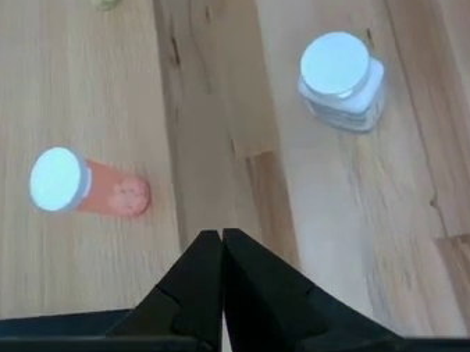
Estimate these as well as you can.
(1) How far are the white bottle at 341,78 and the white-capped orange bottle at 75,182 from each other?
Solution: 17.2 centimetres
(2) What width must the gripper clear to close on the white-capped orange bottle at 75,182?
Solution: 2.1 centimetres
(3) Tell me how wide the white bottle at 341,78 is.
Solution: 5.2 centimetres
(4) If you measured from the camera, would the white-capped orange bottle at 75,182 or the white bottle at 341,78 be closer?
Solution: the white-capped orange bottle
